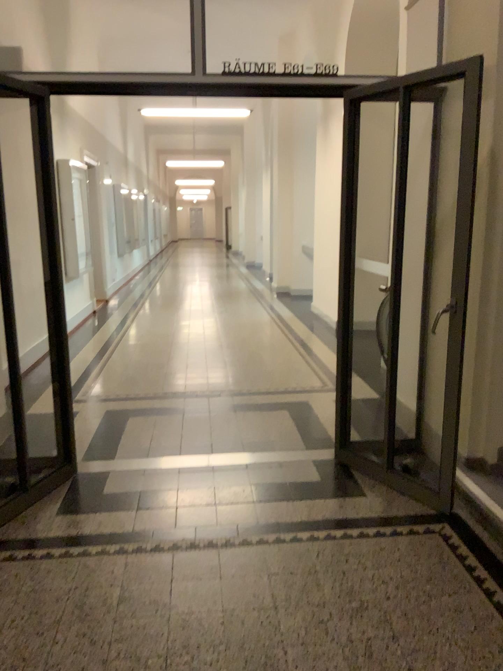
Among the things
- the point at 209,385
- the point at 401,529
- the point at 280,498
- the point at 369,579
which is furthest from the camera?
the point at 209,385

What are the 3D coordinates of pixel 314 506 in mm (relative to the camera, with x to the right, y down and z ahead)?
(317, 883, 2875)

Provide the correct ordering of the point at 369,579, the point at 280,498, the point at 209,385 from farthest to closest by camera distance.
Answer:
1. the point at 209,385
2. the point at 280,498
3. the point at 369,579

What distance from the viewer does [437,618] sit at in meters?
2.08

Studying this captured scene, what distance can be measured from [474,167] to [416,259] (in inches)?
43.8

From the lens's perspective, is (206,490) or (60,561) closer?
(60,561)

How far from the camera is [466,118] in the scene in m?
2.43

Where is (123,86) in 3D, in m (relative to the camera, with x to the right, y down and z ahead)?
(-0.69, -1.31, 2.99)

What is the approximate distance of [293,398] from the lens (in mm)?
4613

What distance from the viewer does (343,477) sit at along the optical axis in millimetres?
3170

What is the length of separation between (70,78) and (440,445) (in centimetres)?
271

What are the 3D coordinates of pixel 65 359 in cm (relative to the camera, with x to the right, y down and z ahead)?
(-103, 14, 308)

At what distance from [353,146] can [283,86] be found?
0.50 m

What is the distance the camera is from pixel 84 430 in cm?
390

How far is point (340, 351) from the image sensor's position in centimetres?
327

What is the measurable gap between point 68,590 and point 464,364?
1.99 meters

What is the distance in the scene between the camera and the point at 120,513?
9.22 feet

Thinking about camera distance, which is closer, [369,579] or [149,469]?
[369,579]

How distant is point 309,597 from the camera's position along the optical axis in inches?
86.2

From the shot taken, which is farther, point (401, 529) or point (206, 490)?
point (206, 490)

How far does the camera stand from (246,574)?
92.0 inches

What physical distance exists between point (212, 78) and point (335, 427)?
2.07 m

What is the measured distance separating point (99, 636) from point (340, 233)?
2.26 meters
